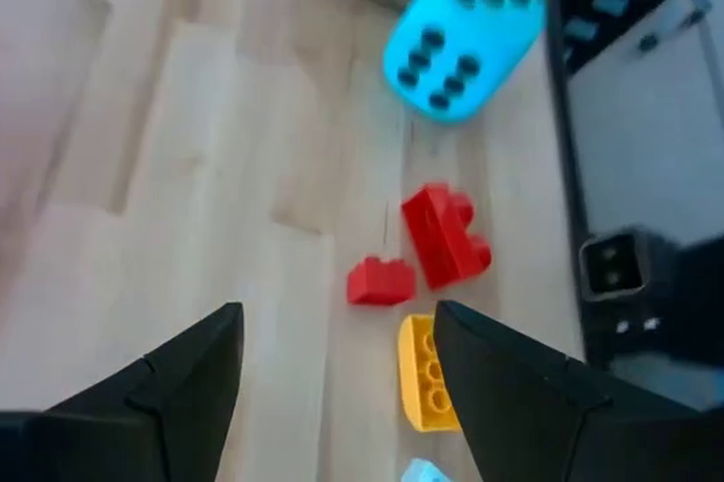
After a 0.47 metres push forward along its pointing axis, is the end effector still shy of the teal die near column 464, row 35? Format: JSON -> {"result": false}
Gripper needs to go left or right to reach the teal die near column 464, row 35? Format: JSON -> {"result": "right"}
